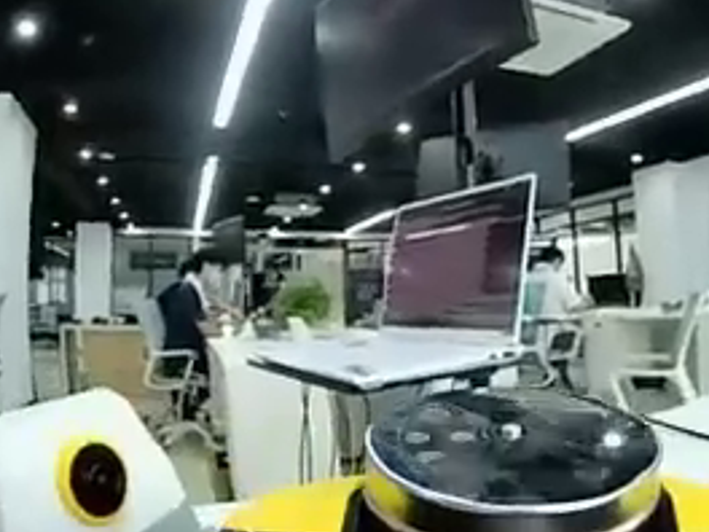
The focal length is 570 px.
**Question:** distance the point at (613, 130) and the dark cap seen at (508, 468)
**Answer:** 549 cm

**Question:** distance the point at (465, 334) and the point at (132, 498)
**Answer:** 67 cm

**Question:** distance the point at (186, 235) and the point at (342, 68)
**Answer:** 614 cm

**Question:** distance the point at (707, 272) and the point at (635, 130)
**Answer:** 157 cm

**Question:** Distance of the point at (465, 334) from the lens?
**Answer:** 79 cm

